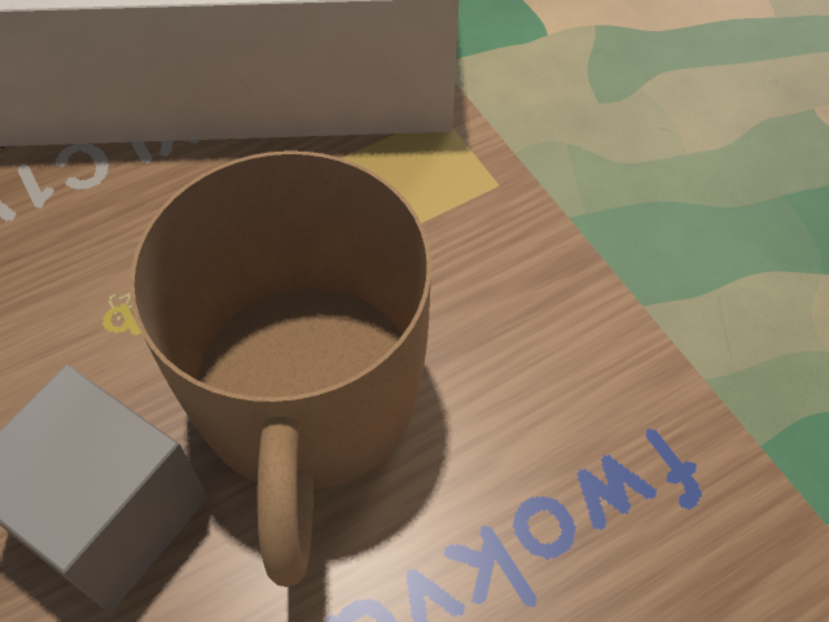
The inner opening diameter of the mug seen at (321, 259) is 0.08 meters.
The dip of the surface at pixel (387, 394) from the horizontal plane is 89°.
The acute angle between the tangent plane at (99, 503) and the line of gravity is 90°.
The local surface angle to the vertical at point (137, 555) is 0°.
